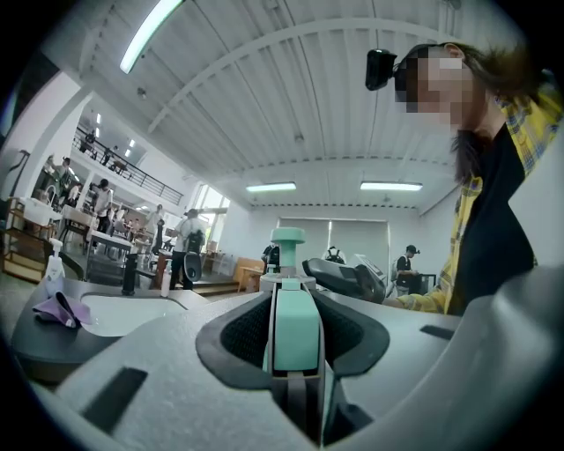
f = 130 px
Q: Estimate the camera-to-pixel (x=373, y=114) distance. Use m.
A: The estimated depth of pixel (x=373, y=114) from the camera is 1.28 m.
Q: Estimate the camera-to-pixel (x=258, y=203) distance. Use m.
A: The estimated depth of pixel (x=258, y=203) from the camera is 4.95 m.
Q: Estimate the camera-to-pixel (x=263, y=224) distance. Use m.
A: The estimated depth of pixel (x=263, y=224) from the camera is 4.85 m.
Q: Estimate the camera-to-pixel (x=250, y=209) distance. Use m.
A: The estimated depth of pixel (x=250, y=209) from the camera is 5.13 m.
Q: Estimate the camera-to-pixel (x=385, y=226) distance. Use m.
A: The estimated depth of pixel (x=385, y=226) from the camera is 3.59 m.
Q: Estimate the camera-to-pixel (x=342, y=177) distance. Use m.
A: The estimated depth of pixel (x=342, y=177) from the camera is 2.73 m.
